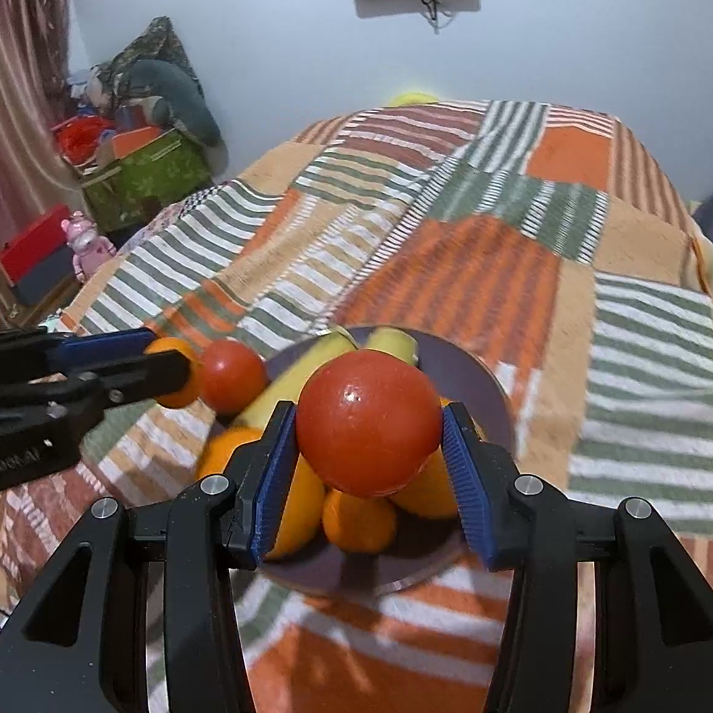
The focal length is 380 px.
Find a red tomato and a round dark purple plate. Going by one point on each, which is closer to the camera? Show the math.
Red tomato: pixel (370, 414), depth ≈ 10.2 cm
Round dark purple plate: pixel (425, 547), depth ≈ 16.1 cm
Depths: 10.2 < 16.1
Closer to the camera: red tomato
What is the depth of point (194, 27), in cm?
109.8
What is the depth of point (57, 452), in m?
0.077
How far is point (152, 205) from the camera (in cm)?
106.2
